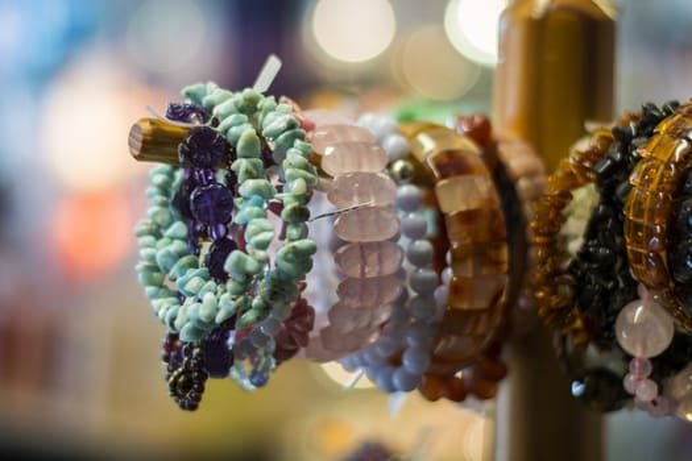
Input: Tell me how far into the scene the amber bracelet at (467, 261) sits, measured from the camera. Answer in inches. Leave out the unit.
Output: 14.0
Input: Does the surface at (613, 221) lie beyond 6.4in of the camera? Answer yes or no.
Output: yes
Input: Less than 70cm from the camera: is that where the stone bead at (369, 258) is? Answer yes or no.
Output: yes
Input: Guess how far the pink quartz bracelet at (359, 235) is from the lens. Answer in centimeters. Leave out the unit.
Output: 34.1
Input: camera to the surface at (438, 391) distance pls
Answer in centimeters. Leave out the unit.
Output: 38.0
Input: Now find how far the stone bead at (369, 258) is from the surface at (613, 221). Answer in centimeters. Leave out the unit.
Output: 6.3
